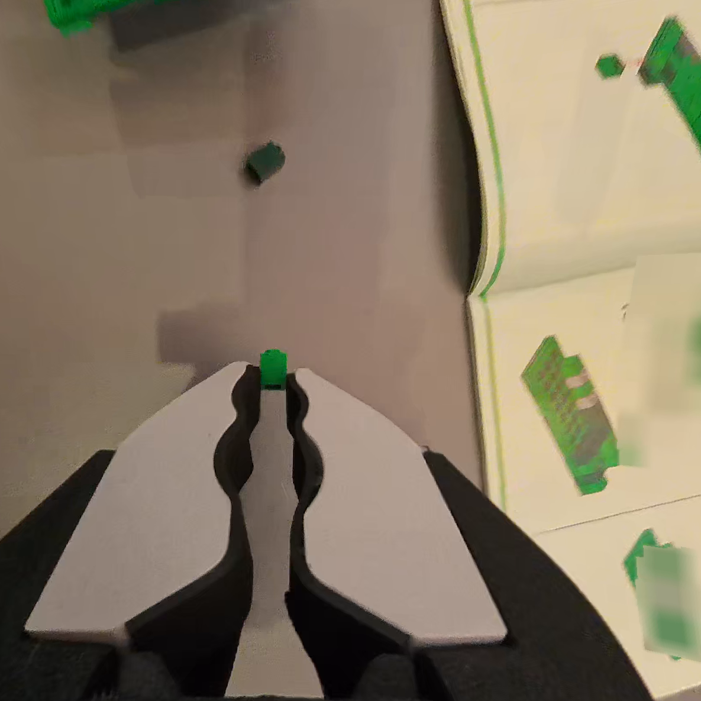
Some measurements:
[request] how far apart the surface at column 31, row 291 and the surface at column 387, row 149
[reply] Approximately 133mm
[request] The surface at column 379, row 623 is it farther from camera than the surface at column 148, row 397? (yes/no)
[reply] No
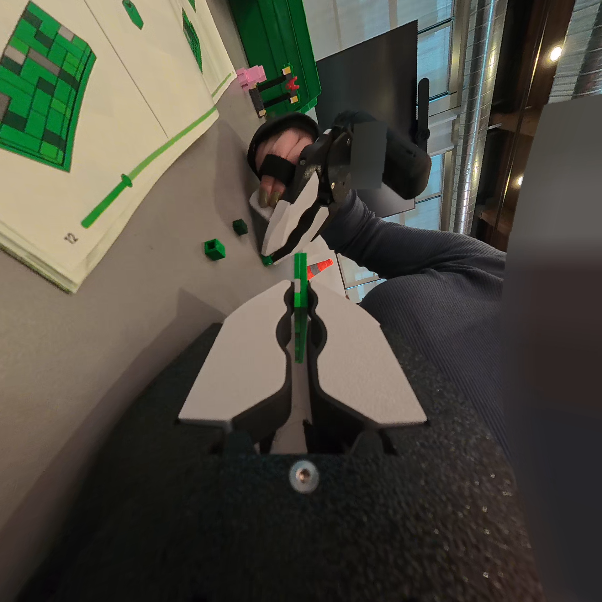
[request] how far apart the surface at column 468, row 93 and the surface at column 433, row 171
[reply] Approximately 1304mm
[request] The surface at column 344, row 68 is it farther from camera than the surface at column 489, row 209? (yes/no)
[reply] No
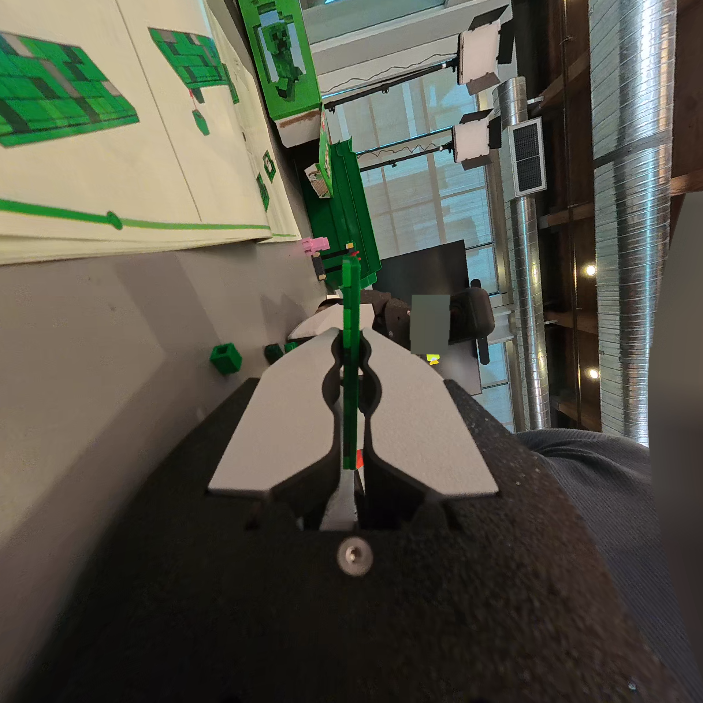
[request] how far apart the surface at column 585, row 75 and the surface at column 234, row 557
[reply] Approximately 4186mm
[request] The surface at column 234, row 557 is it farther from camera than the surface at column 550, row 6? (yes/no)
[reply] No
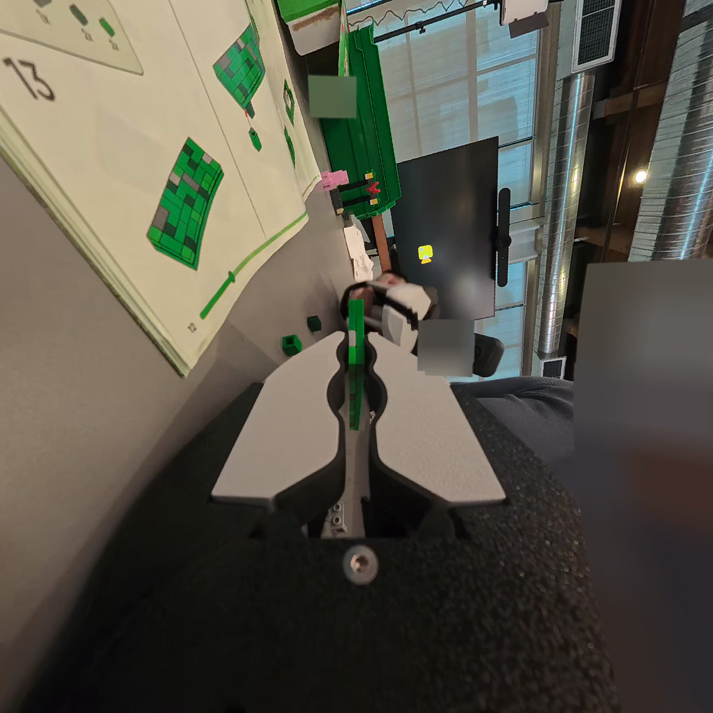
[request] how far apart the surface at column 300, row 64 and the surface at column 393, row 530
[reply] Approximately 651mm
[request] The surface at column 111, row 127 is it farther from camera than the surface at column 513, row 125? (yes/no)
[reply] No
